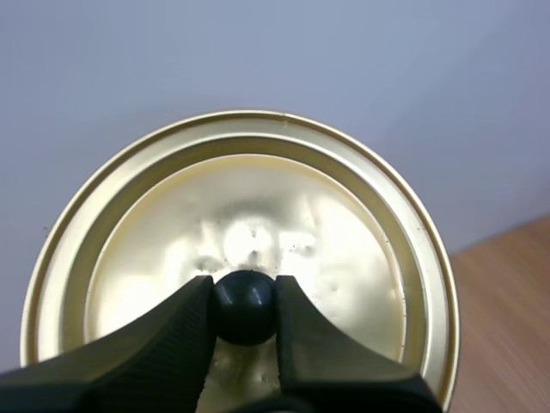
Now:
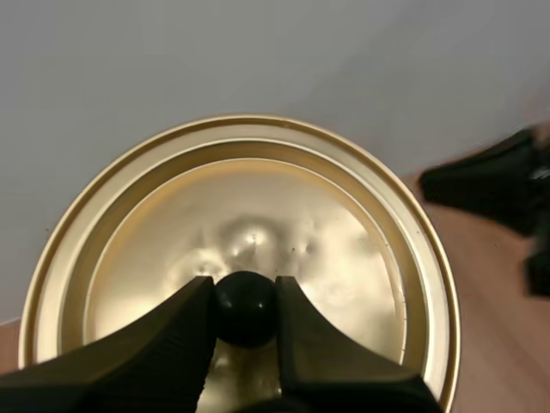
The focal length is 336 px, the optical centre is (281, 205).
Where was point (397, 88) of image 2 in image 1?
hidden
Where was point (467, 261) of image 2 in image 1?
[498, 354]
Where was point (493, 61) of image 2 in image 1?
[492, 151]
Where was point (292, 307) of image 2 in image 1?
on the gripper
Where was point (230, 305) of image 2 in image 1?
moved
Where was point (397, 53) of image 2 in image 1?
[391, 153]
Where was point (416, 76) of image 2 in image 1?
[415, 170]
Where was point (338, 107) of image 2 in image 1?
hidden
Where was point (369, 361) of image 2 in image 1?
on the gripper
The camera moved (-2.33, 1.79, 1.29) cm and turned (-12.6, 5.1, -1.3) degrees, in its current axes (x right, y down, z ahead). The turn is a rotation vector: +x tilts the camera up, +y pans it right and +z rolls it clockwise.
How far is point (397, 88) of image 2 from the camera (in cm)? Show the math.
Match in image 1: hidden, so can't triangulate
Estimated depth ~ 32.6 cm
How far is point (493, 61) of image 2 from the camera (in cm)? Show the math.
Match in image 1: (492, 151)
Lens distortion: small
With the camera's turn undone = (492, 151) rotated by (12.6, -5.1, 1.3) degrees = (465, 81)
Shift in x = 465 - 493 = -28 px
Pixels from centre = 465 - 281 = 184 px
Depth = (focal length * move right - pixels from centre * move ahead) / shift = (336 * (-2.33) - 184 * 1.29) / (-28) = (-782.88 - 237.36) / (-28) = -1020.24 / (-28) = 36.4 cm
